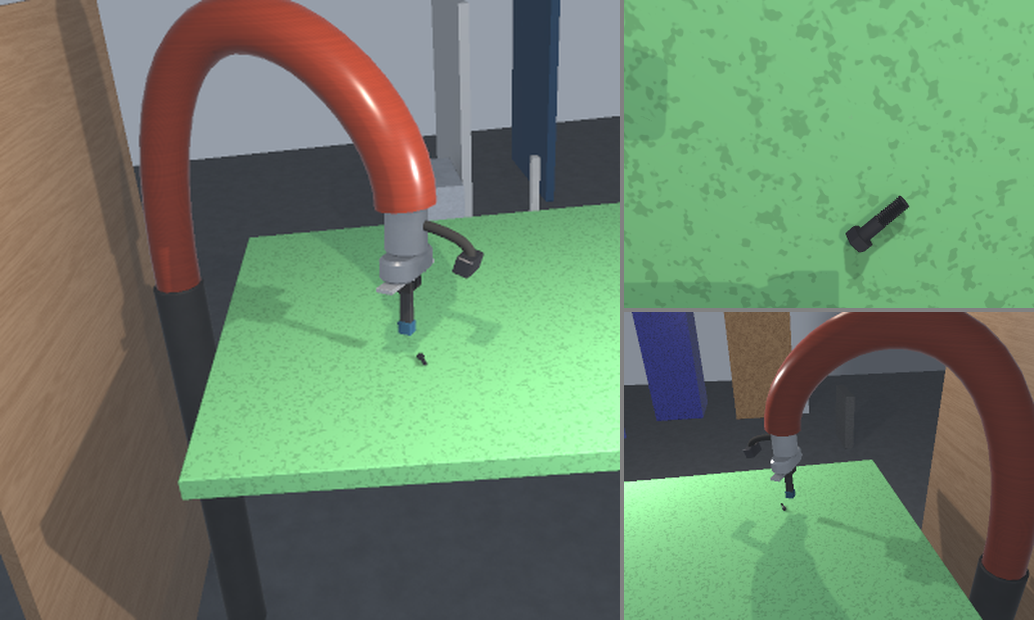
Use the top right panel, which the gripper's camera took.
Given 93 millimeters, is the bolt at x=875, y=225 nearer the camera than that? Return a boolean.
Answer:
false
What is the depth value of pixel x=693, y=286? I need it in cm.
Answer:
16.2 centimeters
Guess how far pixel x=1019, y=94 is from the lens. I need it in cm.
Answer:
13.4 centimeters
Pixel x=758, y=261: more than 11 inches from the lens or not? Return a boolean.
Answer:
false
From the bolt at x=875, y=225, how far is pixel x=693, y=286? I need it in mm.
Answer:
78 millimeters
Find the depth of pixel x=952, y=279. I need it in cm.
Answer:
15.3 centimeters
